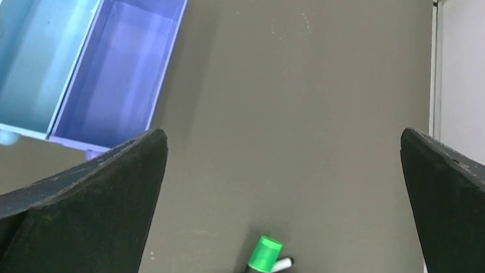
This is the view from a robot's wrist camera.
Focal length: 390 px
hand lateral shift for the purple tray located at (108, 104) - 18.9 cm left
L/R offset from the jaws to the green-capped marker located at (265, 255) - 2.5 cm left
forward end effector travel left to the green-capped marker located at (265, 255) - 4.5 cm
the purple tray located at (108, 104) depth (from camera) - 41.2 cm
